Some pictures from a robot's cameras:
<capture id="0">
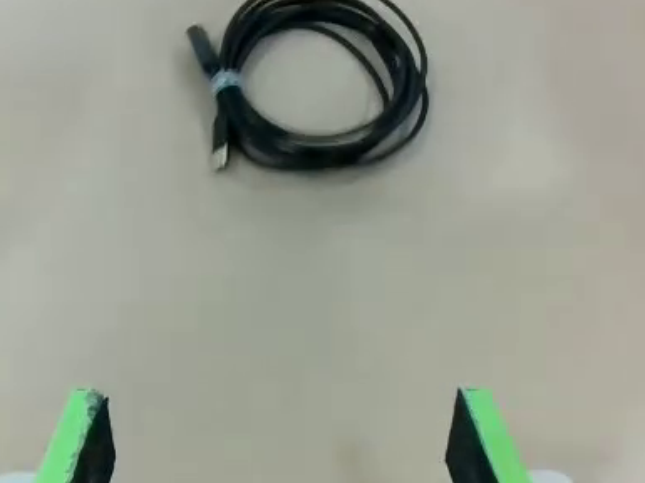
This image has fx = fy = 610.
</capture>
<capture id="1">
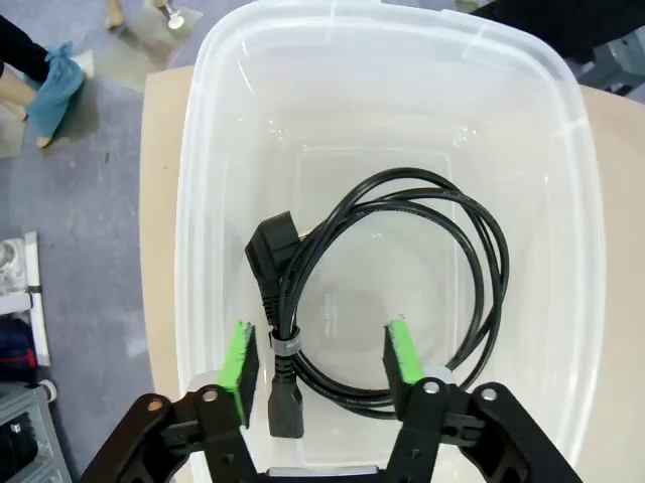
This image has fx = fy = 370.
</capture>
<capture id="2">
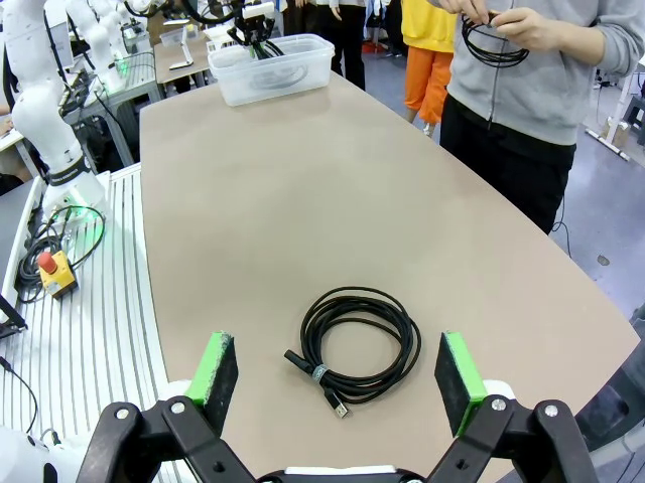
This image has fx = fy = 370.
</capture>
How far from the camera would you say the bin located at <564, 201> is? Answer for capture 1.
6.8 in
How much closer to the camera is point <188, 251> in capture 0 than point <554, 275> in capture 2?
4.5 in
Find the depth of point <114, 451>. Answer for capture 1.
2.9 in
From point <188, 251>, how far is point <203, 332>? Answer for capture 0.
2.0 in
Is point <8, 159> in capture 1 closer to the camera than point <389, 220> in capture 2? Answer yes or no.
no
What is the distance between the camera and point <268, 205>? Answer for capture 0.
14.5 in
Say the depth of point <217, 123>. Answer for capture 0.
14.5 in
